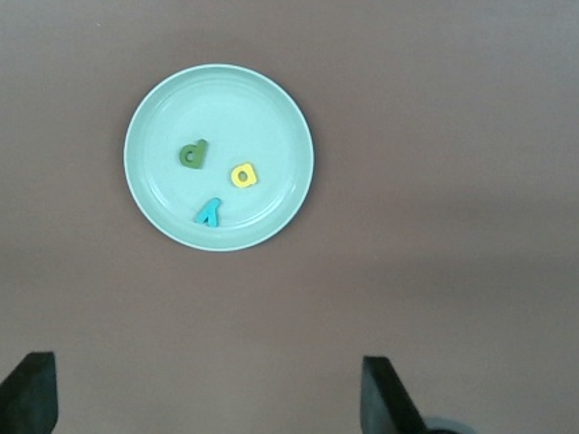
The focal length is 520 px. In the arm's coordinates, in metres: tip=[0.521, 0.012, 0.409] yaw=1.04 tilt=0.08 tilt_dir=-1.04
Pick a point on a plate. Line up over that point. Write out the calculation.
Plate: at (254, 159)
Where the gripper would land: (248, 163)
Error right in the image ≈ 0.007 m
Error up in the image ≈ 0.004 m
Image right, in the arm's axes = (cos(yaw), sin(yaw)) = (cos(1.04), sin(1.04)) = (0.506, 0.862)
Image up, in the arm's axes = (-sin(yaw), cos(yaw)) = (-0.862, 0.506)
Move = error right * image right + error up * image up = 0.007 * (0.506, 0.862) + 0.004 * (-0.862, 0.506) = (0.000, 0.008) m
Goal = tip + move = (0.521, 0.012) + (0.000, 0.008) = (0.521, 0.020) m
Length of the move = sqrt(0.000^2 + 0.008^2) = 0.008 m
Lined up before moving (within 0.02 m)? 0.008 < 0.02, so yes
